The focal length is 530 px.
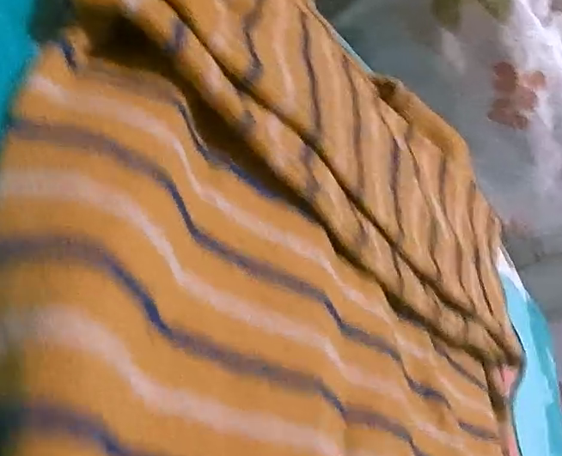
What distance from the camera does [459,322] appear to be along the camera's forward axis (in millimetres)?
328

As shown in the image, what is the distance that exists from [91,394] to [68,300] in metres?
0.02

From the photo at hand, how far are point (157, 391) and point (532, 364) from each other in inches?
22.94

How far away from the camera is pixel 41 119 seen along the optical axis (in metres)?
0.15

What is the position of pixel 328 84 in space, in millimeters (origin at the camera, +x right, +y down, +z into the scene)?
(30, -84, 303)

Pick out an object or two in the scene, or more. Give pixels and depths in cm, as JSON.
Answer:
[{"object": "flowered pillow", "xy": [529, 78], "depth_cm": 46.9}, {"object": "striped shirt", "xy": [236, 343], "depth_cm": 16.9}]

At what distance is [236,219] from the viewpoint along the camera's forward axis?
0.20 m

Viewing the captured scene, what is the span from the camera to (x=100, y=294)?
12.5 centimetres

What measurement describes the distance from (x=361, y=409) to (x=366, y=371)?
0.02 m

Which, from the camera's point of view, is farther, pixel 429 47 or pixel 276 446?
pixel 429 47

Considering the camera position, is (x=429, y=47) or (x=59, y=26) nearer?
(x=59, y=26)

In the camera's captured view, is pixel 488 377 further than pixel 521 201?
No

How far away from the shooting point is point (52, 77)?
160 millimetres

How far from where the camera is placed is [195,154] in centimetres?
19.7

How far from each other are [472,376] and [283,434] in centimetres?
22.8

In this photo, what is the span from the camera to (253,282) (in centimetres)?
18.8

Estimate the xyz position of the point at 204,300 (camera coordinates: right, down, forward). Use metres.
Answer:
(-0.024, 0.023, 0.168)

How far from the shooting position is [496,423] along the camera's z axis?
35.8 cm
